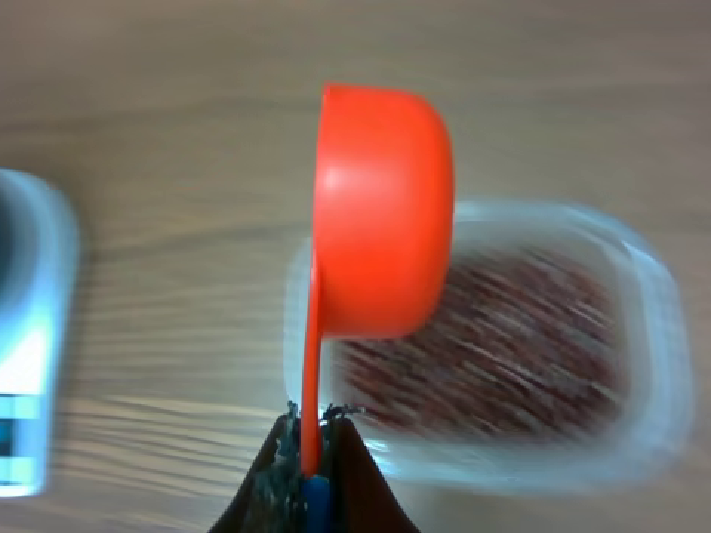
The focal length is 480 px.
Which is closer to the manipulator's fingertips, the orange scoop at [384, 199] or the bowl at [489, 465]? Reply in plain English. The nearer one: the orange scoop.
